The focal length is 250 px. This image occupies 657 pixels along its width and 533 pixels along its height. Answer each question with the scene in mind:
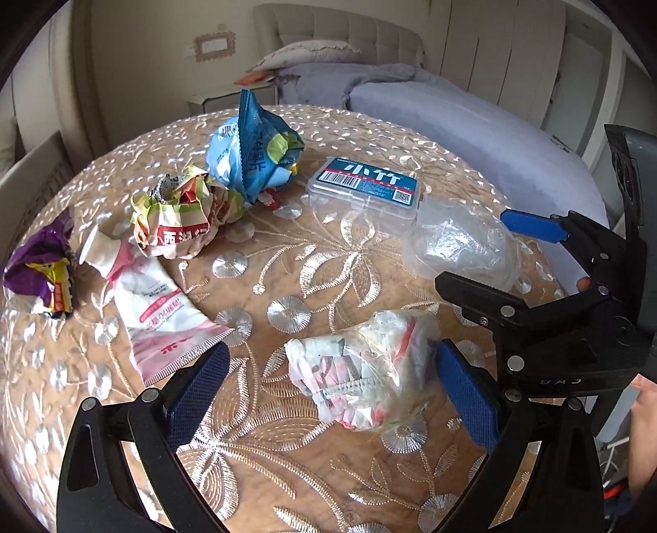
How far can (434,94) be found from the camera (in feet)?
3.319

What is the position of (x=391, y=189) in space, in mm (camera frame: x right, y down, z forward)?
(46, -63, 178)

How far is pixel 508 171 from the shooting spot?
1.953 ft

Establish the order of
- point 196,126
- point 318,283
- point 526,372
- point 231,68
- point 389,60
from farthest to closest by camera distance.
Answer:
point 389,60
point 231,68
point 196,126
point 318,283
point 526,372

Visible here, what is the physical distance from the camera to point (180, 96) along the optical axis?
1077mm

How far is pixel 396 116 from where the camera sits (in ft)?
2.680

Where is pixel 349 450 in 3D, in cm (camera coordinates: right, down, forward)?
(0.9, 8.2, 9.7)

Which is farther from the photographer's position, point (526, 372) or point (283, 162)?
point (283, 162)

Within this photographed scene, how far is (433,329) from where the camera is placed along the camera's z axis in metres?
0.102

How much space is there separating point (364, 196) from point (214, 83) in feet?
5.682

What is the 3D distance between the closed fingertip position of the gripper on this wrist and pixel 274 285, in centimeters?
4.9

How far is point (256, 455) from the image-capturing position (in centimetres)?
9.2

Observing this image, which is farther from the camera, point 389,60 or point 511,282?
point 389,60

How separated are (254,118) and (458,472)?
258mm

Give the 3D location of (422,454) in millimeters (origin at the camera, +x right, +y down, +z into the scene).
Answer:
(45, 88, 95)

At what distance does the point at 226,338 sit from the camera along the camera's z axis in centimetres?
12.9

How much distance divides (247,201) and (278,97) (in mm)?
1483

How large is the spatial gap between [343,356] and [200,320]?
0.298 feet

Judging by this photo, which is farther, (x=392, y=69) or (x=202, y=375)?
(x=392, y=69)

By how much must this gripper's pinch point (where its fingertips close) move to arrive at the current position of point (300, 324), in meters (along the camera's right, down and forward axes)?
(-0.016, -0.007, 0.008)

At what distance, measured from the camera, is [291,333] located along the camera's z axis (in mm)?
135

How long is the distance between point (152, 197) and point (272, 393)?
13.0cm

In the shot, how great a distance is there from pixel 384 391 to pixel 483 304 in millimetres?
63

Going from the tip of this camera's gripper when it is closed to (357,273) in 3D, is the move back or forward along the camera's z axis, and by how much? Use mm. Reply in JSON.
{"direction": "forward", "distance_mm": 33}

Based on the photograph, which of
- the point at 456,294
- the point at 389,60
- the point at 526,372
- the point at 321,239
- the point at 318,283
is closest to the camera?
the point at 526,372

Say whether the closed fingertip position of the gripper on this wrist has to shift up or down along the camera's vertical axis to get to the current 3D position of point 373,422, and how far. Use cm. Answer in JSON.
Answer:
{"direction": "down", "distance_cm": 2.2}

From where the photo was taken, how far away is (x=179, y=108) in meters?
1.129
